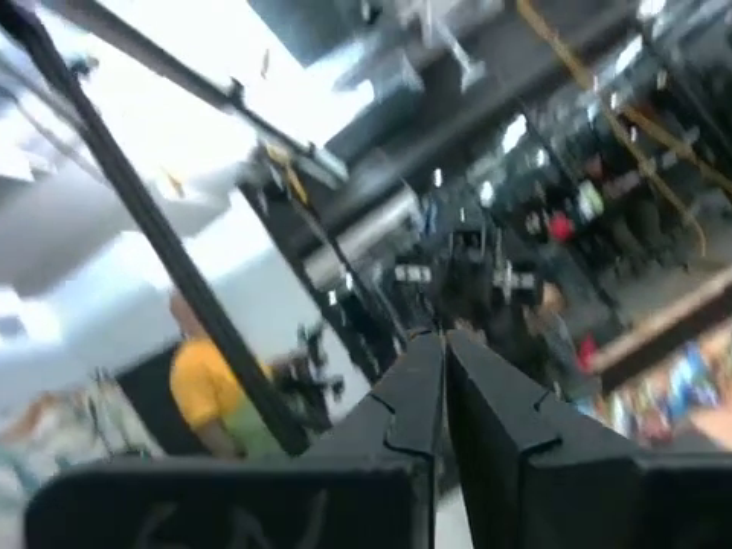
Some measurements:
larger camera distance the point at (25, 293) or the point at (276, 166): The point at (276, 166).
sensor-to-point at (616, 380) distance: 0.7 m.
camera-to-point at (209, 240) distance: 3.8 m.
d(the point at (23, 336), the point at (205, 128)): 1.7 m.
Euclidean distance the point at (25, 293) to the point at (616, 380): 3.7 m.
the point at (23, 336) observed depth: 3.1 m.
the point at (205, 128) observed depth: 3.4 m.
